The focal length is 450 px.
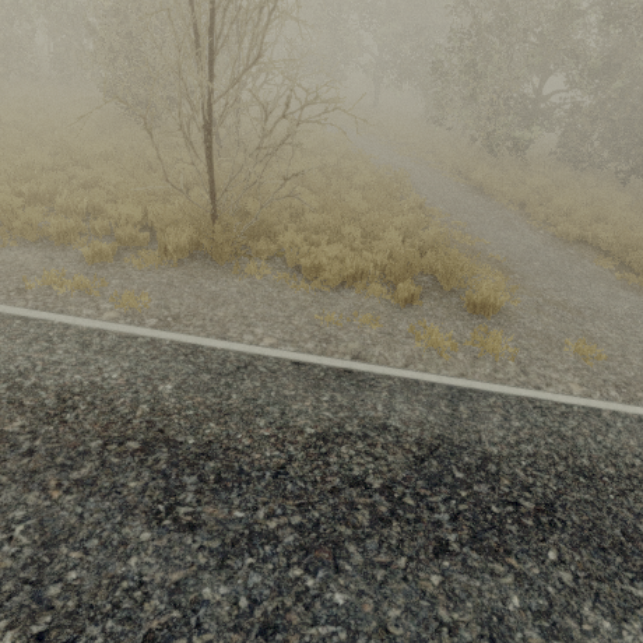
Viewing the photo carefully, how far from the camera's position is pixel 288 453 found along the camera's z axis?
394cm

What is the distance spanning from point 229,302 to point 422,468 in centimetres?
372

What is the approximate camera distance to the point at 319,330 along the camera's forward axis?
6.09 meters

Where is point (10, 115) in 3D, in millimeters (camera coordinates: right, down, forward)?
(-8166, -5512, 12812)

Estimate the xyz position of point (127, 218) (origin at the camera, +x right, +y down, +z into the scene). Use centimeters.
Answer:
(-318, -173, 787)

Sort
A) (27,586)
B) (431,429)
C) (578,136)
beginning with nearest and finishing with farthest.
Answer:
(27,586)
(431,429)
(578,136)

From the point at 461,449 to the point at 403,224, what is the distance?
6.81m

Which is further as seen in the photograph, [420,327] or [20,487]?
[420,327]

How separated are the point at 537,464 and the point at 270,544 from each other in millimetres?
2526

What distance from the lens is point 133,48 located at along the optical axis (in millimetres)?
13836

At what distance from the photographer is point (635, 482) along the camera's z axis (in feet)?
12.9

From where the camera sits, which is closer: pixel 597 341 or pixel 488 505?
pixel 488 505

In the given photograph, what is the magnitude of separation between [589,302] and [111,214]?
854 cm

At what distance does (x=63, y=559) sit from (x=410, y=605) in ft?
7.24

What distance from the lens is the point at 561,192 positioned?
1472 cm

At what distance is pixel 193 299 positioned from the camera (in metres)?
6.46

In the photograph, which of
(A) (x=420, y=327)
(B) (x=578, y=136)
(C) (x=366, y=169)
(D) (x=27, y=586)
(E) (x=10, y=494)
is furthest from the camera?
(B) (x=578, y=136)

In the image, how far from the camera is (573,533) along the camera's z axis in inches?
134

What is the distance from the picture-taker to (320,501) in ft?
11.6

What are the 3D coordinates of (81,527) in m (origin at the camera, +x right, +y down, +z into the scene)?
(-1.58, 1.37, 3.24)

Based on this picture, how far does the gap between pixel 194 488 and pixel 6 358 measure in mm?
2562

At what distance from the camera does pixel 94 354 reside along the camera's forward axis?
494 cm

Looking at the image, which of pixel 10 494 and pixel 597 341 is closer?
pixel 10 494
